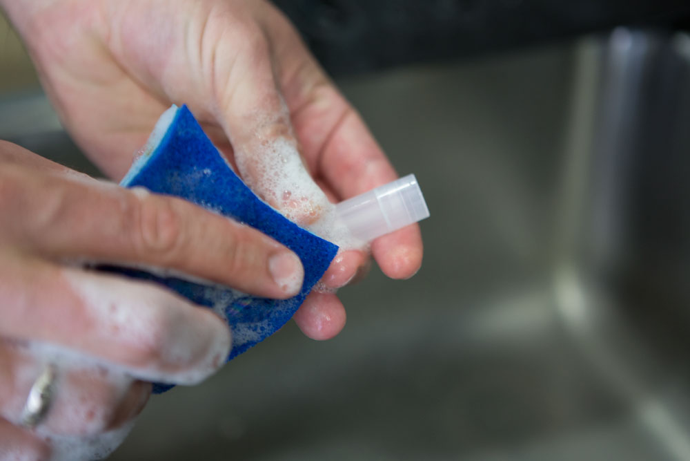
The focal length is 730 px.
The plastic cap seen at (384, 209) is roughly 0.016 m across.
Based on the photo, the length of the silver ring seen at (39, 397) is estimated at 0.017 m.
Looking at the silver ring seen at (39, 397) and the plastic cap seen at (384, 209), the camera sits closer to the silver ring.
